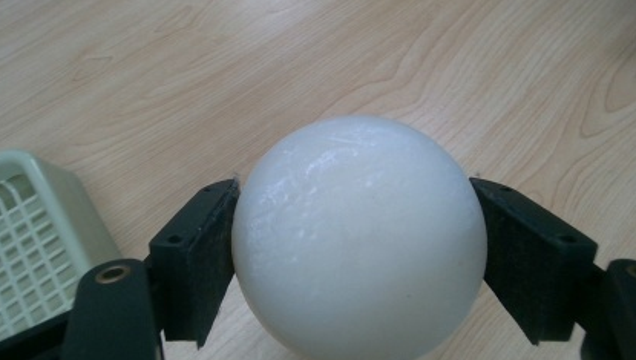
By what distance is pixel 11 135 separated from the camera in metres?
0.23

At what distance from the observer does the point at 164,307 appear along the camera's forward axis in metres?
0.07

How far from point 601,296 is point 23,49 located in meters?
0.36

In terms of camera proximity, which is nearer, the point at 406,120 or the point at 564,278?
the point at 564,278

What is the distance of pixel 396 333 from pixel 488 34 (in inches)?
9.71

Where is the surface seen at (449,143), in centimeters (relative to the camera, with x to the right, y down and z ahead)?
(8.3, -2.3, 21.1)

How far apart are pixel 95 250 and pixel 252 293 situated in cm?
13.5

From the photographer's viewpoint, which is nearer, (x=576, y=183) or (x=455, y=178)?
(x=455, y=178)

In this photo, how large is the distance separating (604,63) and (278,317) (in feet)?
0.93

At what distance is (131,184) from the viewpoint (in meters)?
0.21

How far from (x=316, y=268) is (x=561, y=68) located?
25.1 centimetres

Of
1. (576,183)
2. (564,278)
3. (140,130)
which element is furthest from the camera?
(140,130)

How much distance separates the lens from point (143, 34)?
0.26m

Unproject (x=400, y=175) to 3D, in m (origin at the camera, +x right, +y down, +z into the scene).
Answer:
(0.019, -0.001, 0.076)

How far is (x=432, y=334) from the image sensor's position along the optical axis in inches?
2.95

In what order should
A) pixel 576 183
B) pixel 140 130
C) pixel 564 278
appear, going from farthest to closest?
pixel 140 130 > pixel 576 183 > pixel 564 278

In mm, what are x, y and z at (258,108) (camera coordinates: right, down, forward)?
(-41, -49, 226)

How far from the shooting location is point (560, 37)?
241mm

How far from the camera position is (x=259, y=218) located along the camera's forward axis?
7.8 cm

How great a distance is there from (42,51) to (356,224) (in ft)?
1.00

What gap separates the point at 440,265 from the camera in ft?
0.24

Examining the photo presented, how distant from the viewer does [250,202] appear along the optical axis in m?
0.08

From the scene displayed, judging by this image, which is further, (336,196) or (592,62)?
(592,62)
